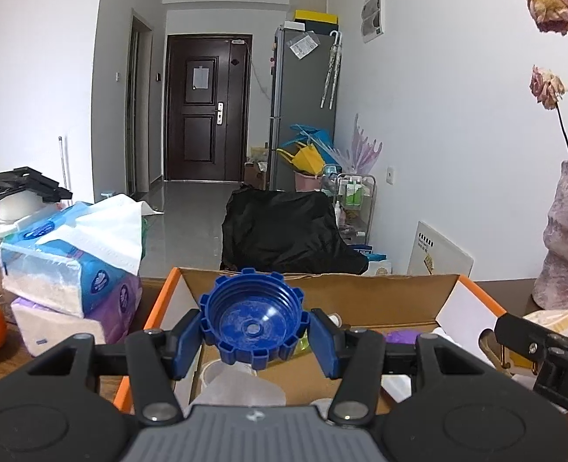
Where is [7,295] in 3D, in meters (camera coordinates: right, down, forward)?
(-0.301, 0.070, 0.257)

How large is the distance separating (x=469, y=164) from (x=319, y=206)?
2.213 feet

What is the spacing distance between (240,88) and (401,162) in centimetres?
327.0

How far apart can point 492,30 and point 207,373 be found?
4.156 ft

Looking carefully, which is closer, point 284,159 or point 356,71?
point 356,71

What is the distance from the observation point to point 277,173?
9.509 ft

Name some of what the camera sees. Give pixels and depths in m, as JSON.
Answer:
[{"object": "orange-edged cardboard box", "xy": [346, 284], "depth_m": 0.339}, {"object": "blue notched plastic screw cap", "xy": [253, 323], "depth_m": 0.157}]

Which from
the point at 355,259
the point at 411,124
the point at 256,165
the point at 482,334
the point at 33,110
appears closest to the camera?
the point at 482,334

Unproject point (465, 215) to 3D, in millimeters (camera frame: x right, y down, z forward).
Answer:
(676, -58, 1085)

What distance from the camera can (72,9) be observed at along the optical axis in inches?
67.54

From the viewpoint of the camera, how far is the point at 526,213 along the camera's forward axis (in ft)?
2.532

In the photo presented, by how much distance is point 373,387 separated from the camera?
0.229 ft

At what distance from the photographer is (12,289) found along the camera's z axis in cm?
21.9

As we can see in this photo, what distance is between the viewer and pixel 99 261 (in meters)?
0.239

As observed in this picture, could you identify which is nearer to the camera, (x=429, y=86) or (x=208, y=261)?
(x=429, y=86)

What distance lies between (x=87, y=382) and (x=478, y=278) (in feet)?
3.858

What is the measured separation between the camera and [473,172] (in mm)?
1031

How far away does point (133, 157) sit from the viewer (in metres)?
3.315
